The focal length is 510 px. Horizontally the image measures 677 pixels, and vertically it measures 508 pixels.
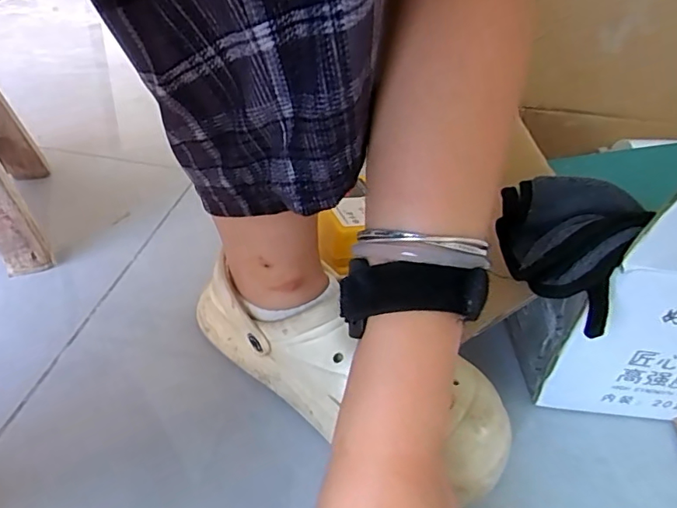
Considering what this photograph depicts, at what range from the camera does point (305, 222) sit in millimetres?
315

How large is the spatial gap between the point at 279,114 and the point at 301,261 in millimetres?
124

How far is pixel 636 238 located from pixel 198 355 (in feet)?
1.019

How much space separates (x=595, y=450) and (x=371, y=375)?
24.7 cm

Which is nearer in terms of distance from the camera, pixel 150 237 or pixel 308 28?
pixel 308 28

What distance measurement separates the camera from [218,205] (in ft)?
0.938

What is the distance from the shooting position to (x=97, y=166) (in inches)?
23.16

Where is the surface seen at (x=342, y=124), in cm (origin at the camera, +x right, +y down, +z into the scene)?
(0.1, -5.2, 20.7)

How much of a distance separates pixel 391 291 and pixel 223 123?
0.109m

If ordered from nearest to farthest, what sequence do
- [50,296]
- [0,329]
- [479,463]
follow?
[479,463] → [0,329] → [50,296]

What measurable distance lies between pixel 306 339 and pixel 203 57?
0.177 metres

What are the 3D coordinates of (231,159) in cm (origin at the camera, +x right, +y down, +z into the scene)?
(-5.1, -4.5, 24.2)

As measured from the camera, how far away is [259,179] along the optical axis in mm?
248

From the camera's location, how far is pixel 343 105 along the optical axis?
202mm

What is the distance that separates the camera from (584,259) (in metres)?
0.305

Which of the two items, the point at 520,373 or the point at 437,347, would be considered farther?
the point at 520,373

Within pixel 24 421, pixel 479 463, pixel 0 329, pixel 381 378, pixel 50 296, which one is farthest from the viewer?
pixel 50 296

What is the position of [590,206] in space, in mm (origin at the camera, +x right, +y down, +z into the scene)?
(156, -29, 327)

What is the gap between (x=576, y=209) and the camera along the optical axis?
0.327 meters

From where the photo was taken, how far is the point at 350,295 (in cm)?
22.8

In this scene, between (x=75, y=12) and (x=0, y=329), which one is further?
(x=75, y=12)

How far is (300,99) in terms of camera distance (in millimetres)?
206

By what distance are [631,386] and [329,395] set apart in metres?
0.220
